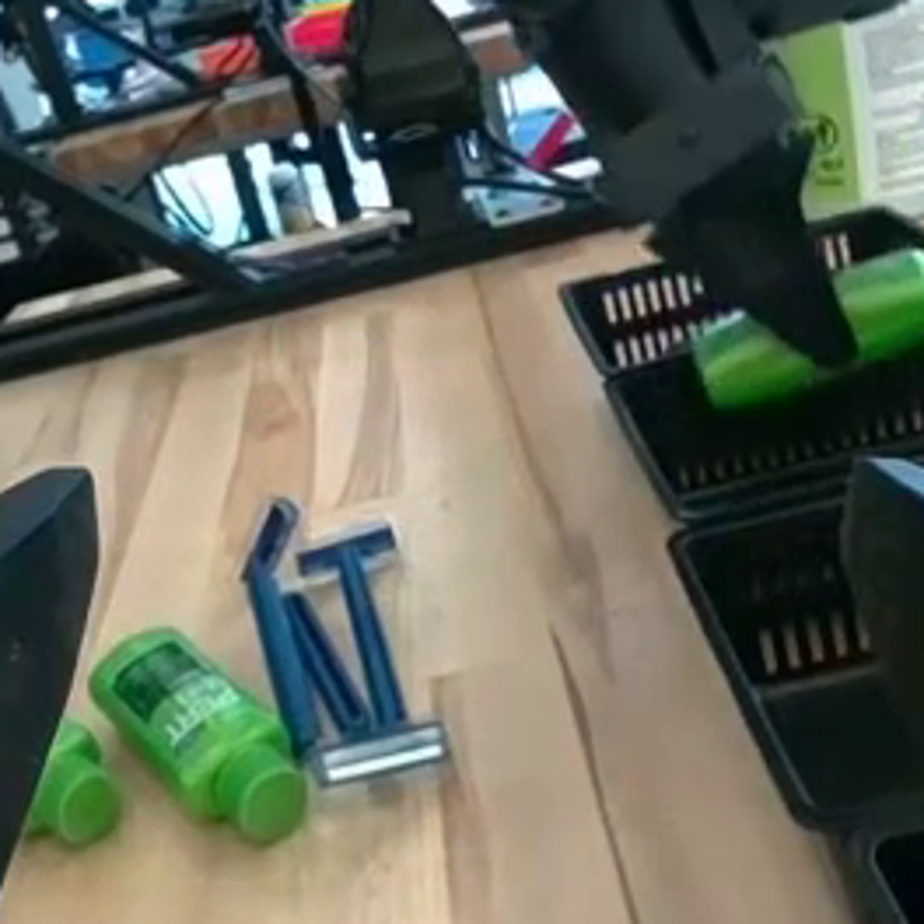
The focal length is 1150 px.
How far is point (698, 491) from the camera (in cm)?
43.5
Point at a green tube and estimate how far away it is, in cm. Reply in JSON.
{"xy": [211, 743], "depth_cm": 33.4}
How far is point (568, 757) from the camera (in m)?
0.328
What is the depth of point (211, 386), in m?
0.670
